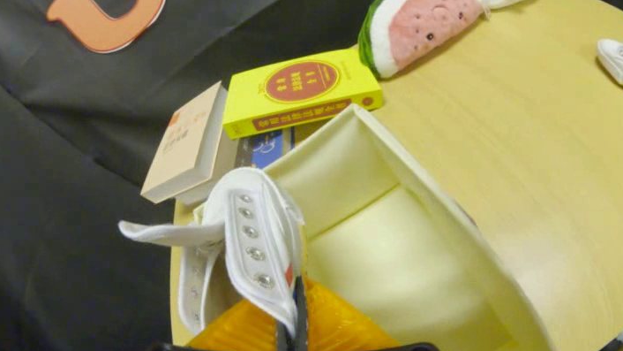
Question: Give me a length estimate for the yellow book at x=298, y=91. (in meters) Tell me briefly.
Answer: Looks like 0.262 meters.

